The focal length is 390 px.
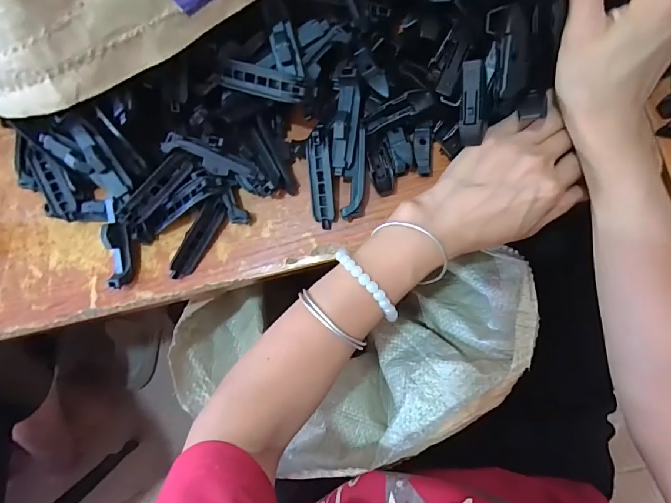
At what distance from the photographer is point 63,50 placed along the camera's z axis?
0.223m

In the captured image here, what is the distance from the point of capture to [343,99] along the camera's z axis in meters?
0.297

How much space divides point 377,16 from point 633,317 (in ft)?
0.899

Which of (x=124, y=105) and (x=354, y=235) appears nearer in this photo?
(x=124, y=105)

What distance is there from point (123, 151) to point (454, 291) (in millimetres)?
346

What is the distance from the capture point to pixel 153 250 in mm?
326

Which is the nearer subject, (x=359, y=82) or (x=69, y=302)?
(x=359, y=82)

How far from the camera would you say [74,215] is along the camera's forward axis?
324 mm

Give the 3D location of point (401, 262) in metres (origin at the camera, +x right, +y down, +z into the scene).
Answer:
(0.045, 0.008, 0.270)

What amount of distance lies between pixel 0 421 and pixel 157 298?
0.411 m

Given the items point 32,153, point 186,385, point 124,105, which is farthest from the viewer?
point 186,385

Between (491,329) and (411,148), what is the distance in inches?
7.49

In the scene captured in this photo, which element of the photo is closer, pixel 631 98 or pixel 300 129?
pixel 631 98

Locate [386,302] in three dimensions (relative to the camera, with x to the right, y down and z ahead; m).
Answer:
(0.035, 0.035, 0.267)

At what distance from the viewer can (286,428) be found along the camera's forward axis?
26.2cm

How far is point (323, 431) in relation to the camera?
35.8cm

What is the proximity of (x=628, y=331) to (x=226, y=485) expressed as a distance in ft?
0.869

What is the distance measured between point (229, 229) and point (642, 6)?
29.6 cm

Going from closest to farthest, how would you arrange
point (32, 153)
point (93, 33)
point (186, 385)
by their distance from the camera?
point (93, 33) → point (32, 153) → point (186, 385)

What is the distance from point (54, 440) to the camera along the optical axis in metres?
0.759

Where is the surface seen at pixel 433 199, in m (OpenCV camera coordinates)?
(0.070, -0.037, 0.278)

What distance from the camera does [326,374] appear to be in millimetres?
270

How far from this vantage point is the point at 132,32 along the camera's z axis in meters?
0.225
